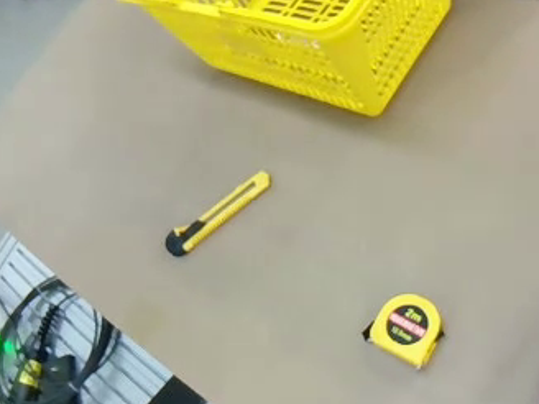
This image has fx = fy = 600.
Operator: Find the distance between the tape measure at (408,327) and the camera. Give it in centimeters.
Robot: 53.4 cm
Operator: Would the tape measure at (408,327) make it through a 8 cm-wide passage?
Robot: yes
